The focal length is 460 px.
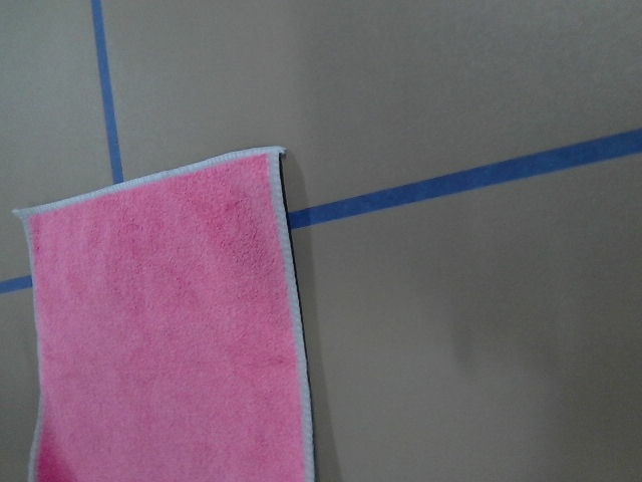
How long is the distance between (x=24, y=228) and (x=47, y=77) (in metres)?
0.123

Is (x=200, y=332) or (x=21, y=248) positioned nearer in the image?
(x=200, y=332)

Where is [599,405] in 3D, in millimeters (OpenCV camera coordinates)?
(121, 72, 200)

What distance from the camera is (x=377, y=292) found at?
245 mm

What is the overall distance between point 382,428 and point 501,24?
0.688 feet

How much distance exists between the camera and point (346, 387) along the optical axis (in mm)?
252

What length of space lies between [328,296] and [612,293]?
135mm

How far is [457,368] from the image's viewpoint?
0.227 metres

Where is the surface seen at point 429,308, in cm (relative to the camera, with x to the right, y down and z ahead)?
(5.5, 3.5, 23.3)

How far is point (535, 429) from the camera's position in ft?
0.692

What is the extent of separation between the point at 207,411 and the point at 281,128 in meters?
0.180

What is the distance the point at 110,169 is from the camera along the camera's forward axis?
1.106ft

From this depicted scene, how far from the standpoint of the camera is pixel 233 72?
290mm

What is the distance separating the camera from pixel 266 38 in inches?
10.99

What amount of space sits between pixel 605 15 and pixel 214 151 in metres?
0.219

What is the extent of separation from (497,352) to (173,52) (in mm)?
273

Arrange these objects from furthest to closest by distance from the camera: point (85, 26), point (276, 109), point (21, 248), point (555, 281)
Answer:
point (21, 248)
point (85, 26)
point (276, 109)
point (555, 281)

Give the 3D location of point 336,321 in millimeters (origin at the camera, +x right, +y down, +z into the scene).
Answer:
(8, 45, 255)

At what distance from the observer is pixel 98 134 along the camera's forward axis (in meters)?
0.343

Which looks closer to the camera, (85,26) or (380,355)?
(380,355)

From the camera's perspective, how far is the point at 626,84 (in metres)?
0.198

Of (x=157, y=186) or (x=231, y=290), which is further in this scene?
(x=157, y=186)

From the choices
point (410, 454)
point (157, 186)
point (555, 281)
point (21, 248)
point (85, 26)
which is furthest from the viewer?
point (21, 248)
